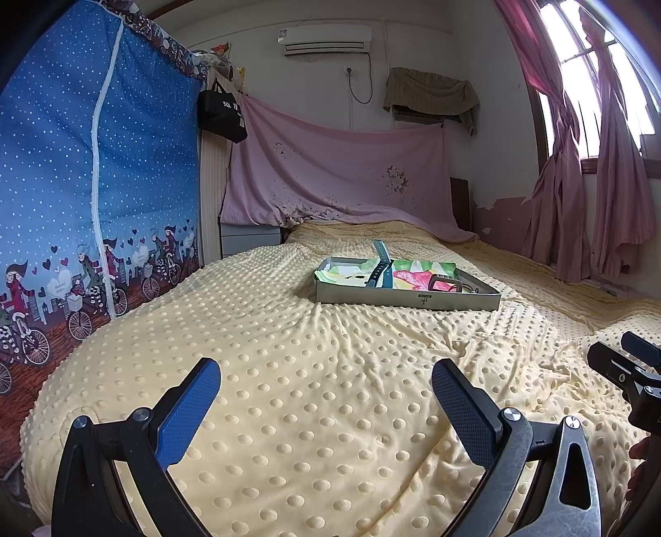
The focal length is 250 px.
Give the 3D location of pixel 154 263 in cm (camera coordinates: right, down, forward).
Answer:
(-68.7, -9.8, 84.7)

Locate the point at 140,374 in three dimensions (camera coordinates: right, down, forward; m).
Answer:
(-0.175, 0.081, 0.182)

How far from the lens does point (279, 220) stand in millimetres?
1532

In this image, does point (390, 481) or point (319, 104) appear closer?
point (390, 481)

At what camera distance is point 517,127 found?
1.03 metres

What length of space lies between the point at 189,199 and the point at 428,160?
175.5cm

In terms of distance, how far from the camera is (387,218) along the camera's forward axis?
1524 millimetres

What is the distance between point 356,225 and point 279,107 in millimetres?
1274

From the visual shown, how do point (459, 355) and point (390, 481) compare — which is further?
point (459, 355)

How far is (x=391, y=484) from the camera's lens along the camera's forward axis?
13.4 cm

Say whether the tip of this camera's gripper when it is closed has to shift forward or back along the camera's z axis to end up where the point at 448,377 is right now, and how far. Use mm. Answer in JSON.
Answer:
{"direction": "back", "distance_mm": 43}

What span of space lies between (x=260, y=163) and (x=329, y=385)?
70.66 inches

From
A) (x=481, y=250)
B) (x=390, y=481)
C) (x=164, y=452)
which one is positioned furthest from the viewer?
(x=481, y=250)

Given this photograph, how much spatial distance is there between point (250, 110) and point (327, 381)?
217.2cm

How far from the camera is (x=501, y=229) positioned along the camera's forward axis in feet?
4.75

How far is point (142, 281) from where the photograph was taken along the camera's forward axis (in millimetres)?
782

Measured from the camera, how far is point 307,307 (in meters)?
0.40

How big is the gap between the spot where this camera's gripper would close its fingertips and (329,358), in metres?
0.15

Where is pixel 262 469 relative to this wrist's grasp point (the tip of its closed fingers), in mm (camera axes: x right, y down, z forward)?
(-46, 95, 14)

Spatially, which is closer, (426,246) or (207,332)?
(207,332)

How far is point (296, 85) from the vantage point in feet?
5.43

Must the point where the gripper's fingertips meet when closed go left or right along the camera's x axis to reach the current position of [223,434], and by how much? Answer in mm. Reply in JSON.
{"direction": "left", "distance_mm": 80}

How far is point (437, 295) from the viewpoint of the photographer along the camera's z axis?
0.40m

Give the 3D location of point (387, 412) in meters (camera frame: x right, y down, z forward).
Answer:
(0.053, 0.108, 0.198)

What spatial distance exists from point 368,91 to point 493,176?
1.22 meters

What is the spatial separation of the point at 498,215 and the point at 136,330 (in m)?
1.99

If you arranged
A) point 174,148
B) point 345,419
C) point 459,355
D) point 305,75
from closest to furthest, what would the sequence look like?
point 345,419, point 459,355, point 174,148, point 305,75
